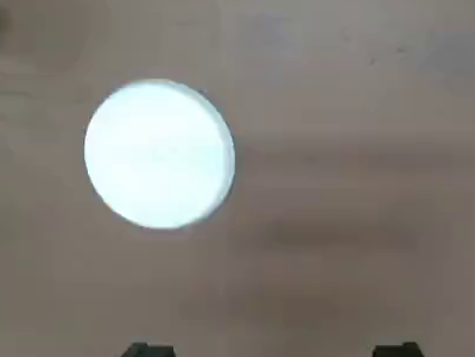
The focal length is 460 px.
(1) Do you know how wide the white IKEA plate is? Measure in m.
Solution: 0.176 m
(2) How far away does the white IKEA plate sit from the point where this was shot? Measure in m.
Solution: 0.535 m
